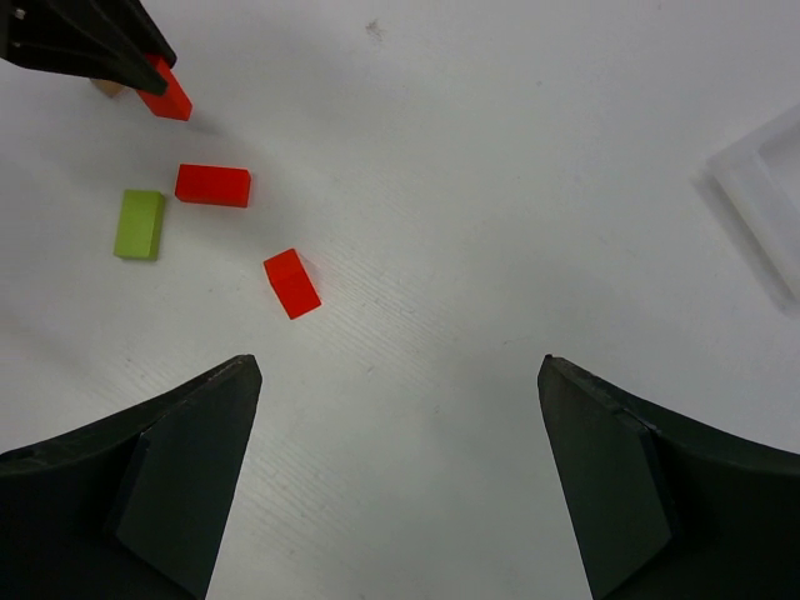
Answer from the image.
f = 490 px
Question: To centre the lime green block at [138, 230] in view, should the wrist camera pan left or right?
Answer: left

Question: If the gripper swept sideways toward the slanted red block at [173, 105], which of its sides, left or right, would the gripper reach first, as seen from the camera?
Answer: right

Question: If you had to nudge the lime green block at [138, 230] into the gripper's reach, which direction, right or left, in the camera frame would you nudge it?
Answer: right

